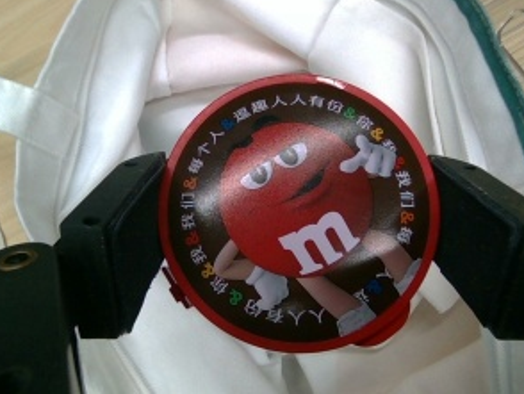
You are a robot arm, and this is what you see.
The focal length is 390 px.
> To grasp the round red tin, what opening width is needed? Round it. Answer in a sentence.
Edge to edge, the round red tin spans 2 inches.
